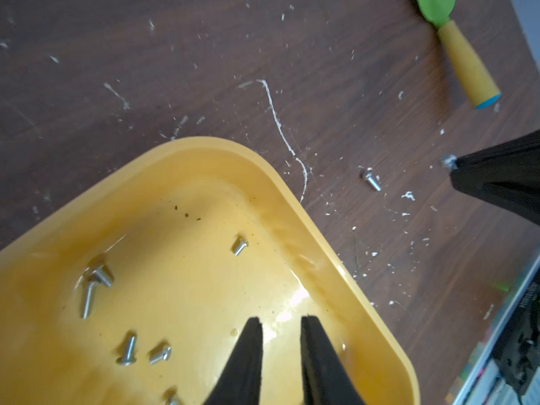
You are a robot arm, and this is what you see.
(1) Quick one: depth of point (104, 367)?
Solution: 6.2 in.
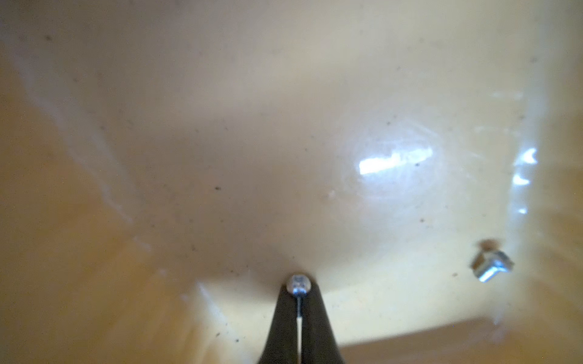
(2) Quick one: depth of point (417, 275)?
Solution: 3.4 in.
